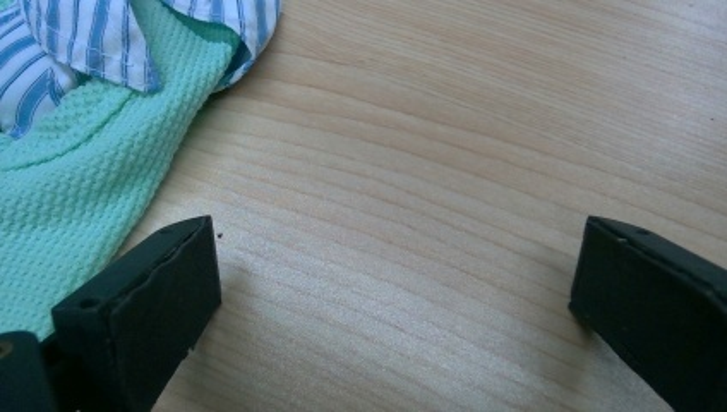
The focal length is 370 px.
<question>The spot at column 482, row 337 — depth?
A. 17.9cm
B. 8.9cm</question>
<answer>B</answer>
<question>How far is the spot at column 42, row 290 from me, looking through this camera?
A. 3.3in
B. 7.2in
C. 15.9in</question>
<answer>A</answer>
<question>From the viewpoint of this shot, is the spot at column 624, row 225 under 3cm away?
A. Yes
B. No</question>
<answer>B</answer>
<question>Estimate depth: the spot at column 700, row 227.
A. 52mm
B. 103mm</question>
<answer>B</answer>
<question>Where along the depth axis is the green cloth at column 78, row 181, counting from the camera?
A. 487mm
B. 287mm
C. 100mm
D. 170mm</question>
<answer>C</answer>
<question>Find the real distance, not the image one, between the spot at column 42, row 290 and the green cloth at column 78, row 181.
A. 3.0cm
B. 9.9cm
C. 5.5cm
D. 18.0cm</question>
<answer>A</answer>
